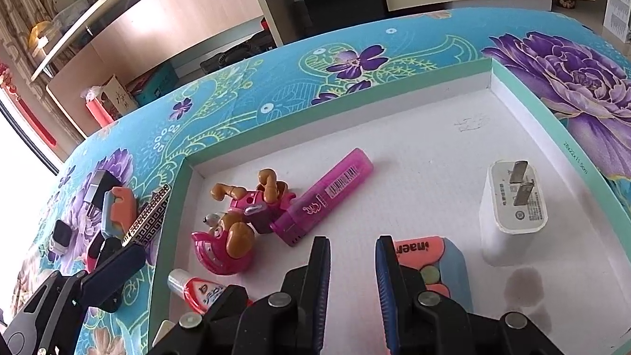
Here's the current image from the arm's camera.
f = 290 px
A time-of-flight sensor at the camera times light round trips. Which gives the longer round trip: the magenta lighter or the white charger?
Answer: The magenta lighter
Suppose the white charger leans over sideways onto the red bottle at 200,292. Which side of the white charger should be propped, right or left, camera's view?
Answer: Left
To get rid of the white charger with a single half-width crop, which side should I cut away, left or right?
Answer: Right
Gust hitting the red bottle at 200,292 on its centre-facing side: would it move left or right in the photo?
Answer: Left
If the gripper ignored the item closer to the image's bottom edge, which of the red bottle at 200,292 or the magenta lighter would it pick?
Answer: The magenta lighter
